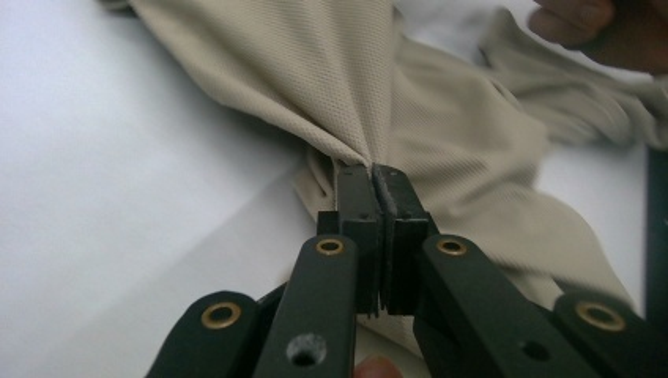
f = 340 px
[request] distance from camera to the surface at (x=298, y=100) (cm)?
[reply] 13.4 cm or so.
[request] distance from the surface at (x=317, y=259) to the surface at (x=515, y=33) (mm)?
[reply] Approximately 257 mm.
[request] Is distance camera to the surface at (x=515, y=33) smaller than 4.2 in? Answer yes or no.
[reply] No.
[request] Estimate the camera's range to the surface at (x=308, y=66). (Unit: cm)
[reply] Its depth is about 13.1 cm.
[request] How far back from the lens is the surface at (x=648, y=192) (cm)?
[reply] 21.8 cm from the camera.
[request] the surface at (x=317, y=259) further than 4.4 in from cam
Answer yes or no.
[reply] No.
